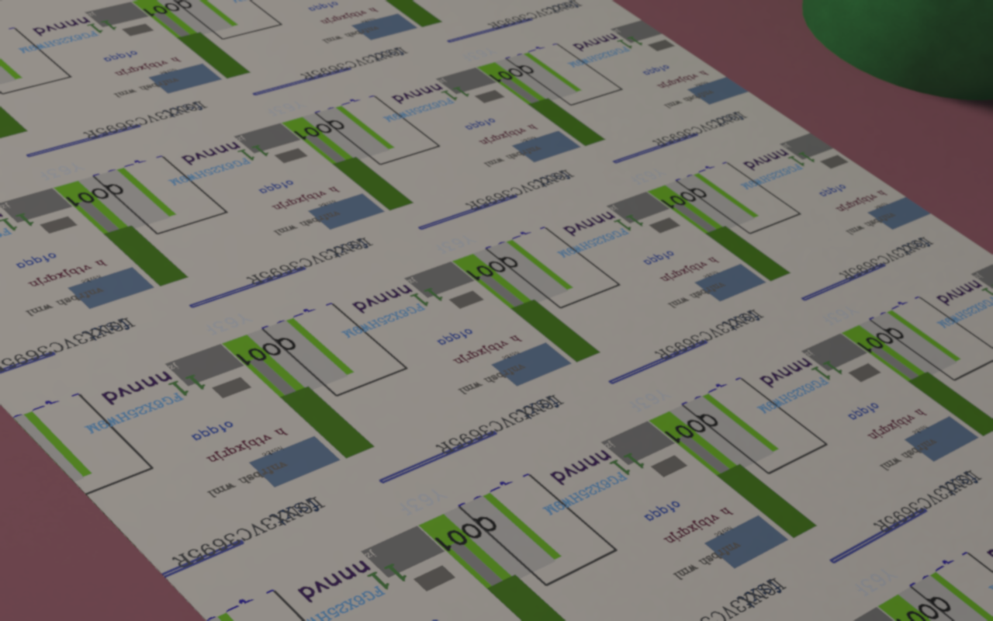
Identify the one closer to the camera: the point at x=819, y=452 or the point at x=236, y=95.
the point at x=819, y=452
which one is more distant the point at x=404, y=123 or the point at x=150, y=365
the point at x=404, y=123
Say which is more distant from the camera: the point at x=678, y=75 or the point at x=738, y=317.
the point at x=678, y=75
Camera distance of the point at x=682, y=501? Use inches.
14.8 in
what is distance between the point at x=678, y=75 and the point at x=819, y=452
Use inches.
5.3 in
